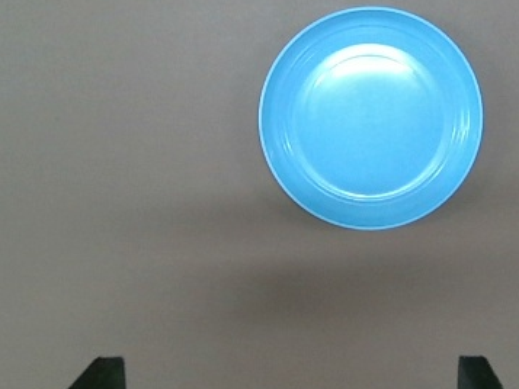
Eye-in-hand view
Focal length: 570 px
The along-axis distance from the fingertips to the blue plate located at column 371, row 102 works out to 0.355 m.
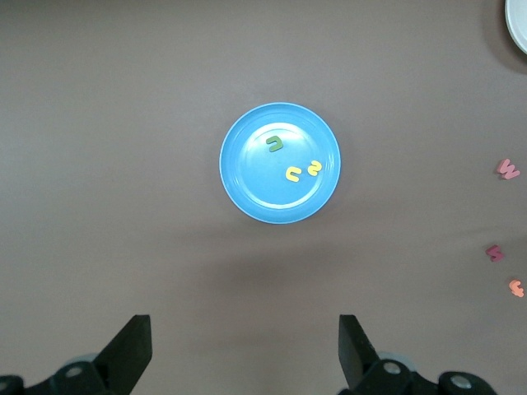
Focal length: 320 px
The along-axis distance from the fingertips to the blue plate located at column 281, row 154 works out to 0.380 m.
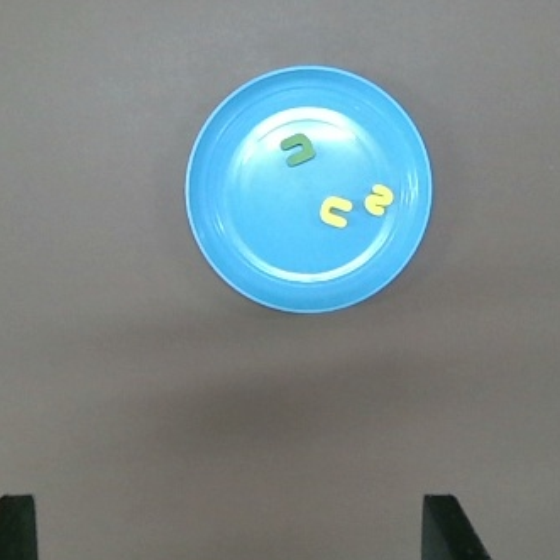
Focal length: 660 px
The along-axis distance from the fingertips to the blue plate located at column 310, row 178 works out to 0.386 m.
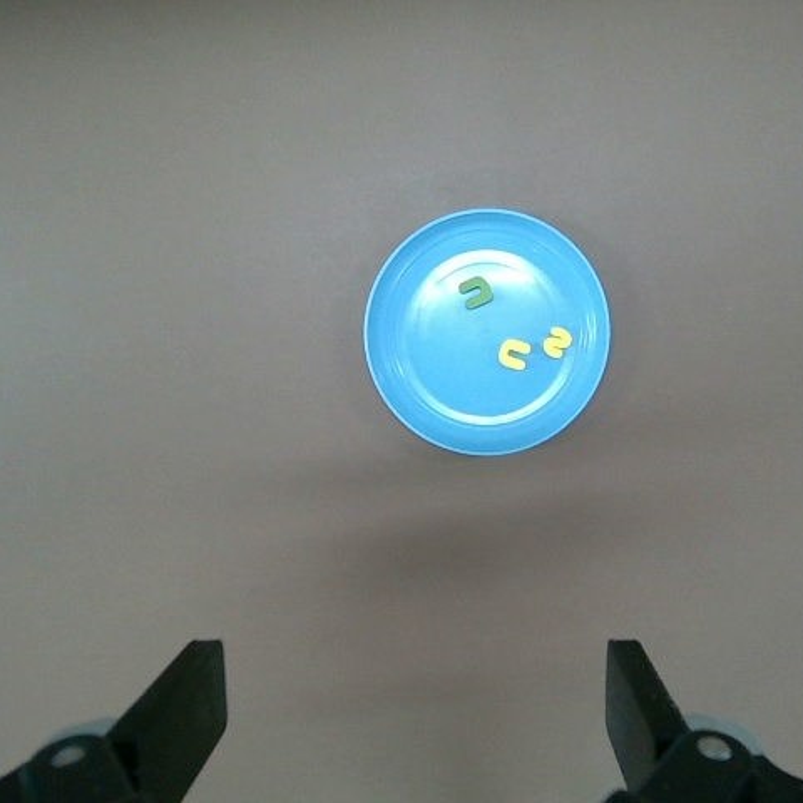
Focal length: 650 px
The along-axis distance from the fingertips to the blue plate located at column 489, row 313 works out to 0.381 m.
